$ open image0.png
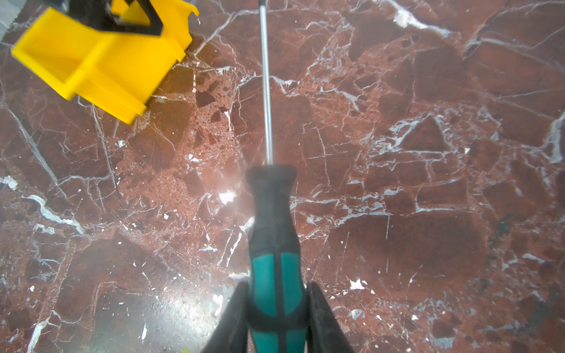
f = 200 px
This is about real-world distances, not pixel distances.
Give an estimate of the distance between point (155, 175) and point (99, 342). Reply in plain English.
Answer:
Looks like 7.1 inches.
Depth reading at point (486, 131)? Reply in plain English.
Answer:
7.9 inches from the camera.
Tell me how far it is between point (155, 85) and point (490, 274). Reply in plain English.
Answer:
It's about 16.8 inches.
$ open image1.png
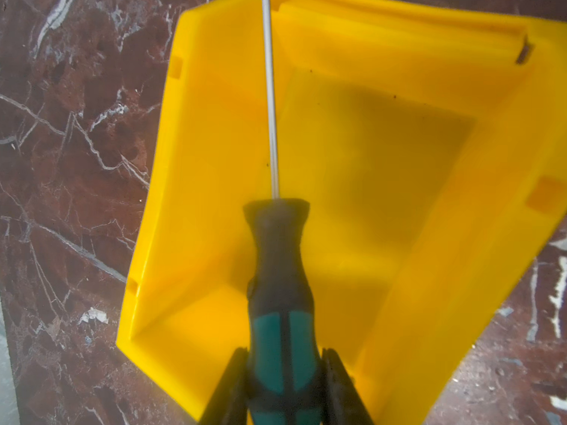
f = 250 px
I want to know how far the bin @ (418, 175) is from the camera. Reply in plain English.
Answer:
I'd estimate 5.3 inches.
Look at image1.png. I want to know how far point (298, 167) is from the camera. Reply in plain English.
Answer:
It's 6.4 inches away.
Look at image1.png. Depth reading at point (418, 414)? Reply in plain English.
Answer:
3.0 inches, roughly.
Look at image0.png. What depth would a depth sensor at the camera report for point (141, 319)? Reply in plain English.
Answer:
Close to 8.5 inches.
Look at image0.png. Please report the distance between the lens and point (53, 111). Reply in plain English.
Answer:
Roughly 12.2 inches.
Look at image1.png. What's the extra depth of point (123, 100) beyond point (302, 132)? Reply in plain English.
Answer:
Roughly 2.5 inches farther from the camera.
